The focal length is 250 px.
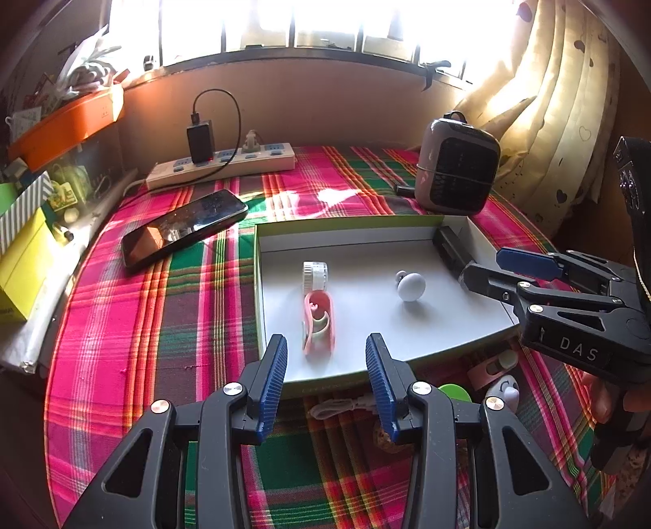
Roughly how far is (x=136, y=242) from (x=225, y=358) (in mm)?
188

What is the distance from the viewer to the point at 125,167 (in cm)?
39.6

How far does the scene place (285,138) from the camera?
473 mm

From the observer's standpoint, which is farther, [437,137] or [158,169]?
[158,169]

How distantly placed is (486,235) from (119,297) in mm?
462

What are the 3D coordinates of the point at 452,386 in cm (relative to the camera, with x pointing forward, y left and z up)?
(13.3, -8.0, -6.9)

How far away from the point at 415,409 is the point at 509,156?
0.720m

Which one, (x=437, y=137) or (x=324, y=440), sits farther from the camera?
(x=437, y=137)

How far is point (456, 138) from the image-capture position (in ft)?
0.797

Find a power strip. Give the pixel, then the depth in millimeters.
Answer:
(219, 164), 340 millimeters

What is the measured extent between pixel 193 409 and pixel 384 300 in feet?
0.573

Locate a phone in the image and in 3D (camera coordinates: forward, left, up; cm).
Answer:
[184, 228], at (24.7, 15.9, 5.4)

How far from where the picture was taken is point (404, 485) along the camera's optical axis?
11.3cm

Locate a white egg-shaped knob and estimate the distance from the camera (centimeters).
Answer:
[411,287], 20.1 centimeters

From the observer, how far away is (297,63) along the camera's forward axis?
0.362m

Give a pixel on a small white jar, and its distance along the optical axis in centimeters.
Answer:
[314, 275], 19.1 centimeters

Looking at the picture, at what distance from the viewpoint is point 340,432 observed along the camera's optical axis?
13.9cm

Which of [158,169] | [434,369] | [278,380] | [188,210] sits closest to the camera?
[278,380]

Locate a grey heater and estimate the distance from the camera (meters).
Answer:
(456, 174), 0.274 meters

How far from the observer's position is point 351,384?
14.4cm

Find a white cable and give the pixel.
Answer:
(345, 405)

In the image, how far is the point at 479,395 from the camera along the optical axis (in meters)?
0.153

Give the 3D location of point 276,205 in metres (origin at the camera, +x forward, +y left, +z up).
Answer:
(0.299, 0.061, 0.088)
